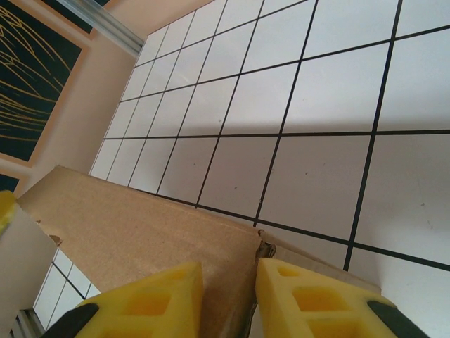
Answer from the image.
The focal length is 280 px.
Quick one: fingertip distance to the cardboard at (x=122, y=234)? In inches, please.
Answer: 3.4 in
